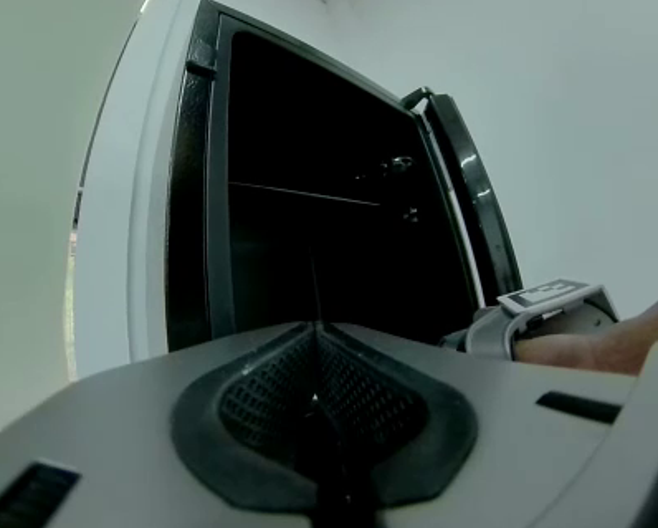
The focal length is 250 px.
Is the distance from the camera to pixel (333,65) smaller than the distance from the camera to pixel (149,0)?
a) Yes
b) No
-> a
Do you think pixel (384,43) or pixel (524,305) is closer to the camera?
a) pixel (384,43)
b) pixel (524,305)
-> b
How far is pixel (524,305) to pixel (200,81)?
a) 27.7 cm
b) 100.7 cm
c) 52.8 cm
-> a
